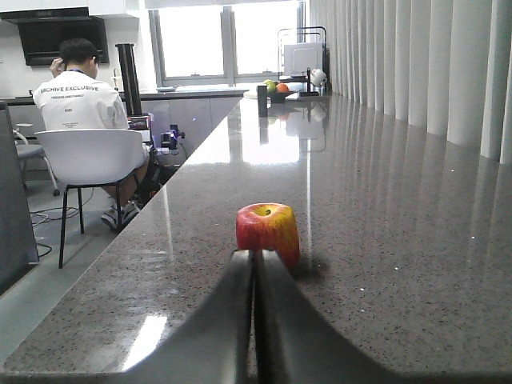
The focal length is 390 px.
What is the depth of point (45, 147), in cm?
222.8
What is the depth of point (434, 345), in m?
0.30
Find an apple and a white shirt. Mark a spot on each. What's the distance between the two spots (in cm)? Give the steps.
Apple: pixel (266, 224), depth: about 37.9 cm
White shirt: pixel (74, 100), depth: about 215.1 cm
Offset across the image: about 109.3 cm
Depth offset = 215.1 - 37.9 = 177.2 cm
Straight-line distance = sqrt(offset across the image^2 + depth offset^2) = sqrt(109.3^2 + 177.2^2) = 208.2 cm
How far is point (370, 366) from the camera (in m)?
0.07
